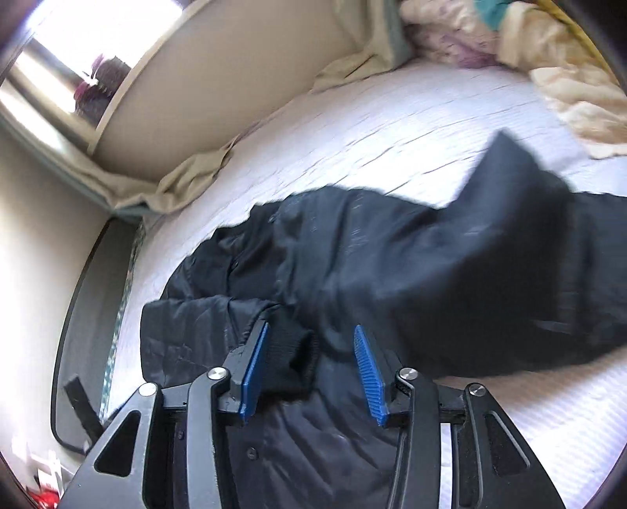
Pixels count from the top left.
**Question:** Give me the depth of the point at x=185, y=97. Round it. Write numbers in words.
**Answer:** Sixty-three centimetres

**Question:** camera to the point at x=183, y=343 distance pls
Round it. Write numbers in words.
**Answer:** Thirty-four centimetres

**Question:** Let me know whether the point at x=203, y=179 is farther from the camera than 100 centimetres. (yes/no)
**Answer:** No

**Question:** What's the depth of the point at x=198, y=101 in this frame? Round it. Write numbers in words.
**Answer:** Sixty-six centimetres

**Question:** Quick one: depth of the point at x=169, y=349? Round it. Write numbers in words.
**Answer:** Thirty-four centimetres

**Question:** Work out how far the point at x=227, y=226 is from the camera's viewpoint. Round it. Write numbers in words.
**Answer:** Forty-six centimetres

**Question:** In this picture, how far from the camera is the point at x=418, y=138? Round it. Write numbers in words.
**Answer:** Thirty centimetres

